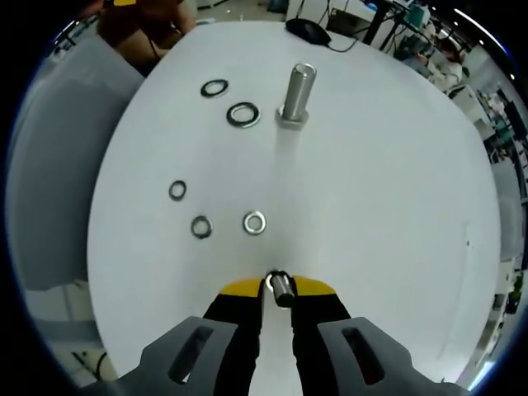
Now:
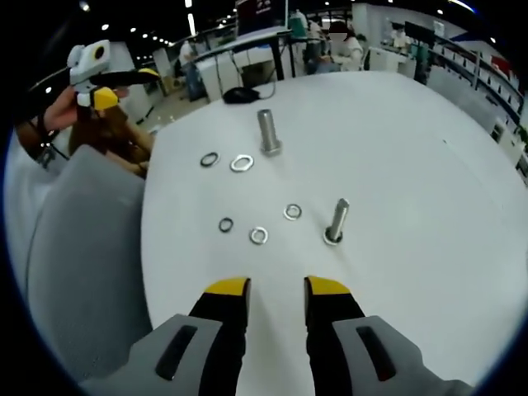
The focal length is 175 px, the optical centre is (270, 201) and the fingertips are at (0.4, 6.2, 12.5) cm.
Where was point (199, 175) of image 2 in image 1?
[192, 103]
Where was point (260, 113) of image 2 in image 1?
[299, 69]
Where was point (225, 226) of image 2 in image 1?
[177, 192]
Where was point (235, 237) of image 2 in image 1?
[181, 213]
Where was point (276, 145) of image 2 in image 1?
[298, 118]
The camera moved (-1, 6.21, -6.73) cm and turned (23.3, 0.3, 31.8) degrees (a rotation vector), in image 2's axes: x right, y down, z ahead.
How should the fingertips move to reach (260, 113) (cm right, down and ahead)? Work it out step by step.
Match in image 1: (299, 69)
Lens distortion: too large to triangulate
Estimated depth ≈ 20.3 cm
Right of the camera ≈ -1.3 cm
Down from the camera ≈ -11.2 cm
Offset = (right, down, depth) − fingertips = (-1.3, -11.2, 20.3) − (0.4, 6.2, 12.5) = (-1.7, -17.4, 7.8) cm
Between the fingers? no
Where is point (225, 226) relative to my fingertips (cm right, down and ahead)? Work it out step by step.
Match in image 1: (177, 192)
Lens distortion: small
With the camera's turn undone = (177, 192) rotated by (-23.3, -0.3, -31.8) degrees = (195, 322)
Shift in y = 322 − 226 = 96 px
Pixels from centre = 322 − 201 = 121 px
Depth = (focal length × move down − pixels from centre × move ahead) ÷ shift = (175 × 6.21 − 121 × (-6.73)) ÷ 96 = (1086.75 − (-814.33)) ÷ 96 = 1901.08 ÷ 96 = 19.8 cm
Right of the camera ≈ -5.2 cm
Down from the camera ≈ 3.0 cm
Offset = (right, down, depth) − fingertips = (-5.2, 3.0, 19.8) − (0.4, 6.2, 12.5) = (-5.6, -3.2, 7.3) cm
Between the fingers? no
